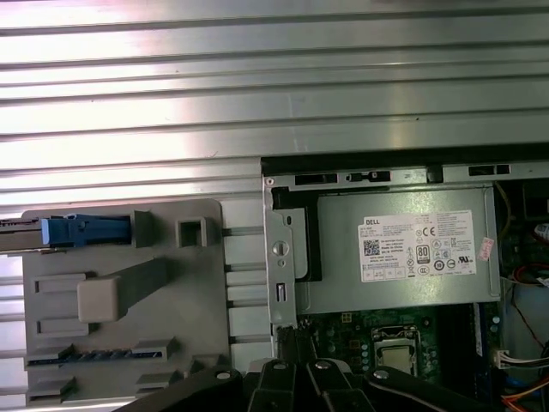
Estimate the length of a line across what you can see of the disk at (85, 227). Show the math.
Actual size ≈ 2.4 cm
Edges: (85, 215), (87, 246)
Size in pixels = √((87 - 85)² + (246 - 215)²) = 31 px
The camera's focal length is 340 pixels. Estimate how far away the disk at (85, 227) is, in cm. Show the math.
Distance from the camera = focal length × actual size / size in pixels = 340 × 2.4 / 31 = 26.3 cm
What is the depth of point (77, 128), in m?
0.377
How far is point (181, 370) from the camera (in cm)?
36.3
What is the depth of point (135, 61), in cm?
38.0
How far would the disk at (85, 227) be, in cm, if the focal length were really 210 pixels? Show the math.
Distance from the camera = focal length × actual size / size in pixels = 210 × 2.4 / 31 = 16.3 cm
